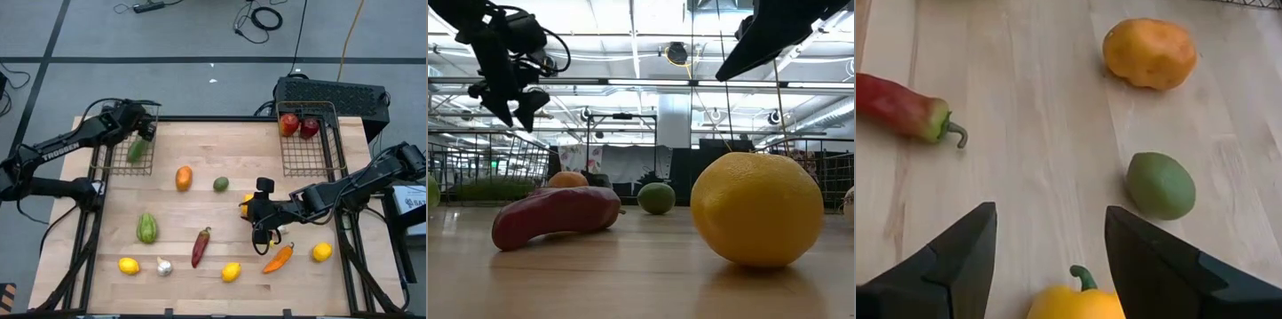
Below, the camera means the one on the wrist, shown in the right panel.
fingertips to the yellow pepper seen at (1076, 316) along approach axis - 4.8 cm
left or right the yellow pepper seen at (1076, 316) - Right
